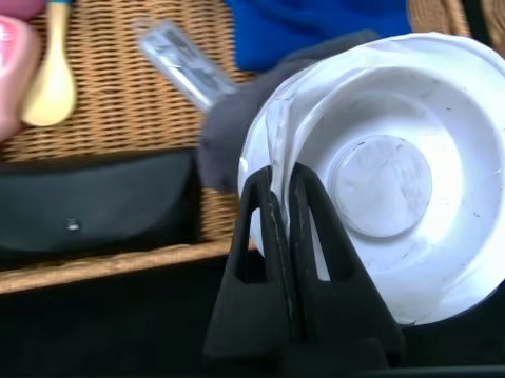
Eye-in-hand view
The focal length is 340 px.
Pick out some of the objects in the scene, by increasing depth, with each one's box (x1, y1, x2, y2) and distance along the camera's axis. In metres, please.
yellow spoon: [22, 0, 77, 126]; 0.265 m
blue cloth: [226, 0, 411, 71]; 0.268 m

